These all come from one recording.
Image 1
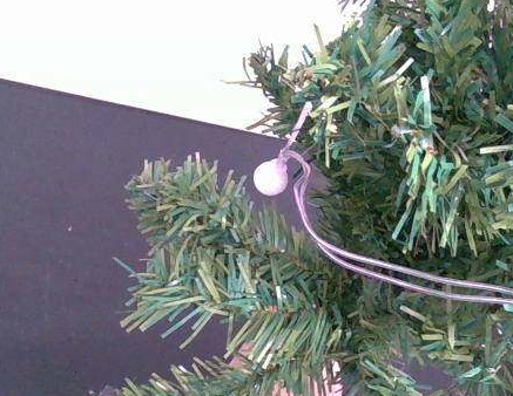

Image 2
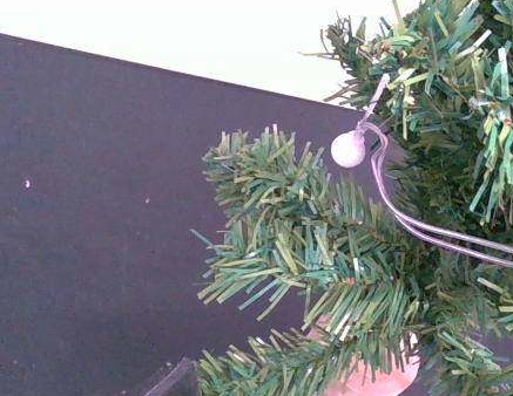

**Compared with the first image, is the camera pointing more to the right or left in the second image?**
Left

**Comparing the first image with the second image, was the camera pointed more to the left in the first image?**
No

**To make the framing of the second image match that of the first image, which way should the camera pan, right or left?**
Right

